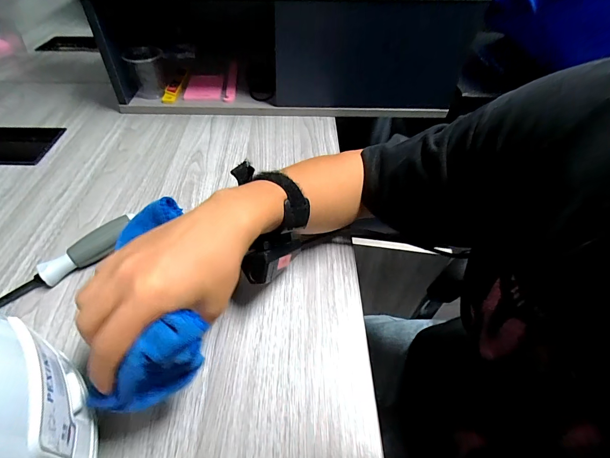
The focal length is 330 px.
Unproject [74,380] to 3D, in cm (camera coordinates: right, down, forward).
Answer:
(-16.6, 10.9, 23.1)

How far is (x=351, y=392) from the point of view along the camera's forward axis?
0.301m

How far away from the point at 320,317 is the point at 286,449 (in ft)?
0.392

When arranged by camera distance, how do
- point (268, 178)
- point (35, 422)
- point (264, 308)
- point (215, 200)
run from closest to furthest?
point (35, 422)
point (215, 200)
point (268, 178)
point (264, 308)

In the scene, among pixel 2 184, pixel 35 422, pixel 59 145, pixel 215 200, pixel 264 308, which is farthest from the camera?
pixel 59 145

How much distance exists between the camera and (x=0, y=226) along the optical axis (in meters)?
0.404

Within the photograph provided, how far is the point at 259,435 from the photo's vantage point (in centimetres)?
27.3

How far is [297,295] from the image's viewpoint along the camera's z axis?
0.362 m

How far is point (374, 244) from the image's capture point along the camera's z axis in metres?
0.624

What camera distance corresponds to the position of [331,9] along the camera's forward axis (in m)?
0.493

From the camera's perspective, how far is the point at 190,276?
8.45 inches

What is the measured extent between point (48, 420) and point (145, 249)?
0.110 m

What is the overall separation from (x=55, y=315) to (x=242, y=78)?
48.0cm

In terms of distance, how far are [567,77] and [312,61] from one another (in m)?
0.429

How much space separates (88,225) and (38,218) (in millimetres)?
70

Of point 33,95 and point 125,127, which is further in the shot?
point 33,95

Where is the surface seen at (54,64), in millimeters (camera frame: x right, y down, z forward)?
(-601, -395, 748)

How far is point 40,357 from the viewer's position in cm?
19.6

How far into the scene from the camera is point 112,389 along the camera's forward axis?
0.213 metres

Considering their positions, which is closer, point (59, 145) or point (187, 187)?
point (187, 187)

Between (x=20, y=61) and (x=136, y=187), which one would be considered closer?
(x=136, y=187)

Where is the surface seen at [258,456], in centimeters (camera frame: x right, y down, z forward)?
(-3.8, 17.9, 26.4)

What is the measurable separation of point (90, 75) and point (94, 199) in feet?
1.447
